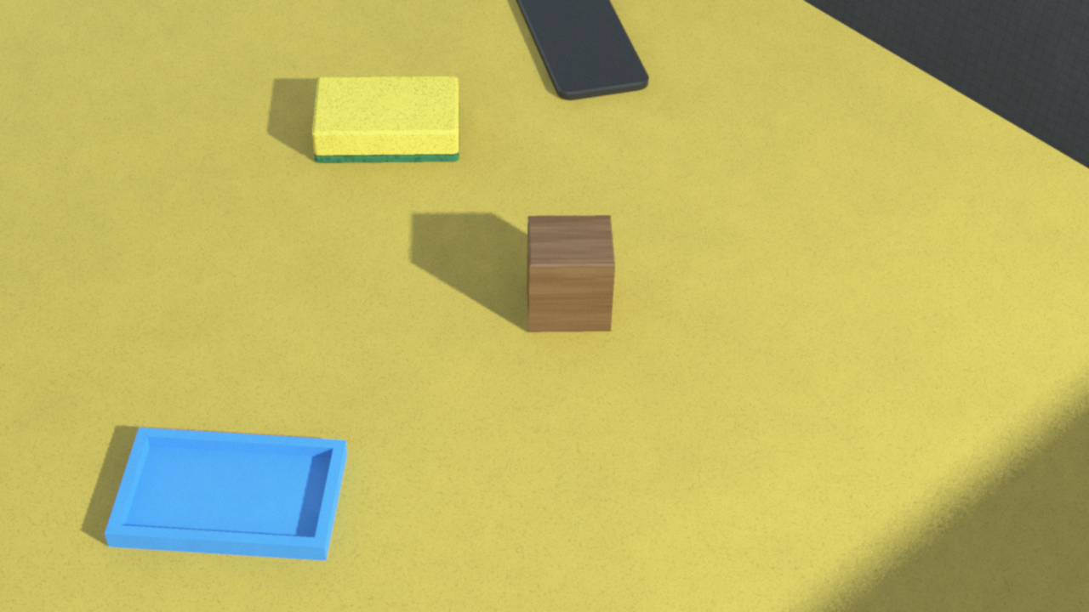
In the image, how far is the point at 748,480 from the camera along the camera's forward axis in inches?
35.37

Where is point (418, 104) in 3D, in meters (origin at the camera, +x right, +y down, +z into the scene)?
(-0.087, -0.138, 1.093)

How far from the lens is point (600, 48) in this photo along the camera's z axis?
3.861ft

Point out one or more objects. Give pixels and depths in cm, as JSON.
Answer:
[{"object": "tray", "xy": [229, 494], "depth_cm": 88.1}, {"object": "sponge", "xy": [386, 120], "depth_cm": 108.1}]

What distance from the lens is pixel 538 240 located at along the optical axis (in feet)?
3.125

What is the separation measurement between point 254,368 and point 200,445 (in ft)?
0.229

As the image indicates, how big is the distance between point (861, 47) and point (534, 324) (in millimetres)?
391

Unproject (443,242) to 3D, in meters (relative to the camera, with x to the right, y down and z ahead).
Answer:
(-0.065, -0.041, 1.035)

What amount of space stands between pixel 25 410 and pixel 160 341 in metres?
0.089

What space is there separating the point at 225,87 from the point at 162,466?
35.4 centimetres

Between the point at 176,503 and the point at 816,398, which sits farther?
the point at 816,398

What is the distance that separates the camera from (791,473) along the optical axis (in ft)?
2.961

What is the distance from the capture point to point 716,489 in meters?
0.894

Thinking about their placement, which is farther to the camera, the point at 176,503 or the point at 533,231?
the point at 533,231

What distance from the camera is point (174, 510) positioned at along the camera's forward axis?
872mm

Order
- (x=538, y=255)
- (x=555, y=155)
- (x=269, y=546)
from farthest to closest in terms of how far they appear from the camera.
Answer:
(x=555, y=155)
(x=538, y=255)
(x=269, y=546)

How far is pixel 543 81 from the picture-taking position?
3.806ft

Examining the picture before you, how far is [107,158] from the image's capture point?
3.572 feet
